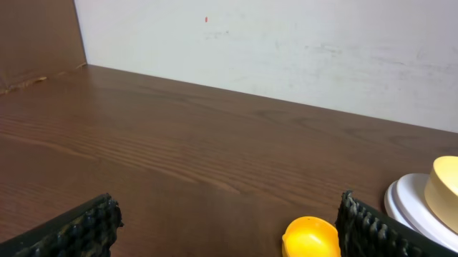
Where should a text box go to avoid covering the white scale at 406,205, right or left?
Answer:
Left.
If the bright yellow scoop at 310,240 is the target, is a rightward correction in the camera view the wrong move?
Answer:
No.
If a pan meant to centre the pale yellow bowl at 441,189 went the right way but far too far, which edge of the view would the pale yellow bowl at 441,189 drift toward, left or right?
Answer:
Left.
